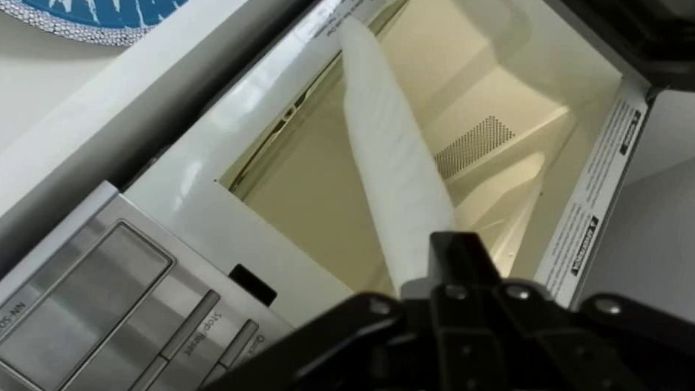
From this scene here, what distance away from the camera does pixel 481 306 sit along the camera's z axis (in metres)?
0.12

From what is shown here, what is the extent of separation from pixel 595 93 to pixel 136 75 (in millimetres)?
391

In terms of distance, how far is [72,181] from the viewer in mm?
238

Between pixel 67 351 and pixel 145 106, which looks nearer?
pixel 67 351

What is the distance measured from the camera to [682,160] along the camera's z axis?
0.55 metres

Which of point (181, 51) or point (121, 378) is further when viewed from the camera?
point (181, 51)

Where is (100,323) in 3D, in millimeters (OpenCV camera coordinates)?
(-98, 51, 217)

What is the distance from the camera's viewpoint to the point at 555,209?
1.305ft

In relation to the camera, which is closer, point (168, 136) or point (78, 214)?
point (78, 214)

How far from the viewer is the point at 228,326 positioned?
0.23m

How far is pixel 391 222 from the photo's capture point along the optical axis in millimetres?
185

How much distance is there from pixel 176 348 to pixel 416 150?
5.00 inches

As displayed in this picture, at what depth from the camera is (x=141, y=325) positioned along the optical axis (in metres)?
0.22

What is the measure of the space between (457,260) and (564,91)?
0.41 m

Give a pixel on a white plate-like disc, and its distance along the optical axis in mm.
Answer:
(393, 149), 198 mm

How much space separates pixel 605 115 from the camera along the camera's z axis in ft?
1.44

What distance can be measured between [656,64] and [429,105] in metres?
0.24

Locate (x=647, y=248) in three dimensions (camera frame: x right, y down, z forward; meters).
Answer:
(0.288, 0.051, 0.518)
